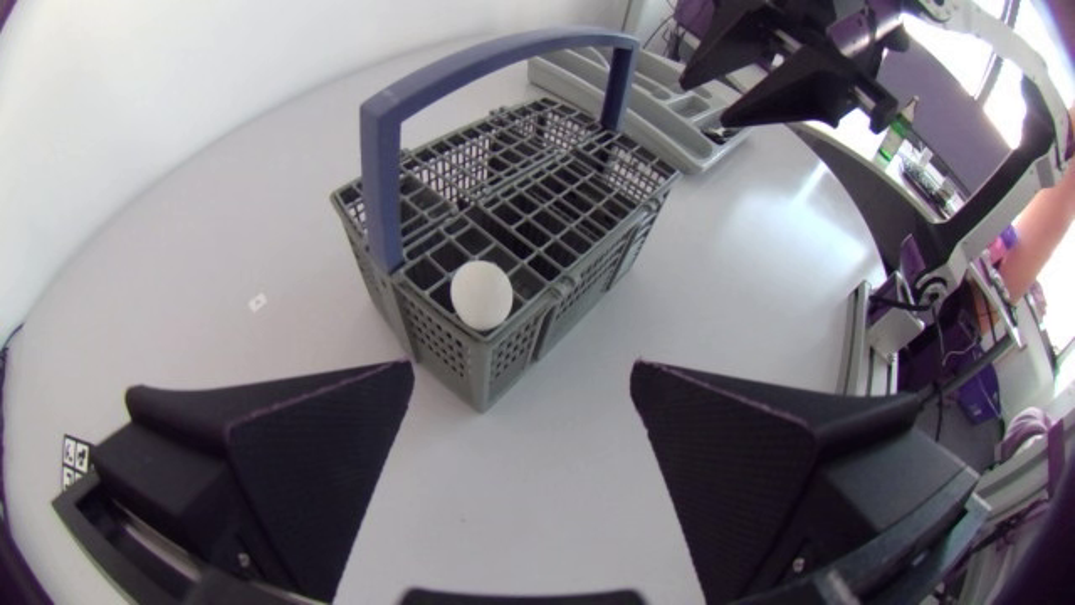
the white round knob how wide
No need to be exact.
That'd be about 3 centimetres.
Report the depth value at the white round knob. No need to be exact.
Its depth is about 17 centimetres.
